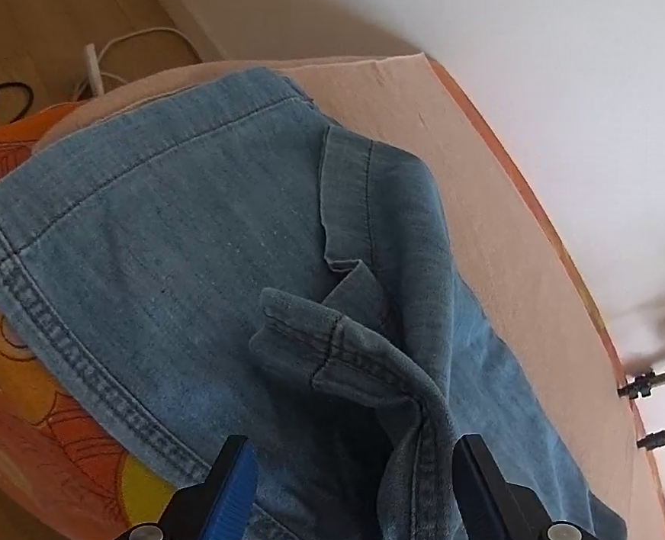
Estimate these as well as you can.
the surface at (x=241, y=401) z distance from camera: 7 in.
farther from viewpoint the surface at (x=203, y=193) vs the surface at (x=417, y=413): The surface at (x=203, y=193).
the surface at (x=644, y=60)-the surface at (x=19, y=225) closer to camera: The surface at (x=19, y=225).
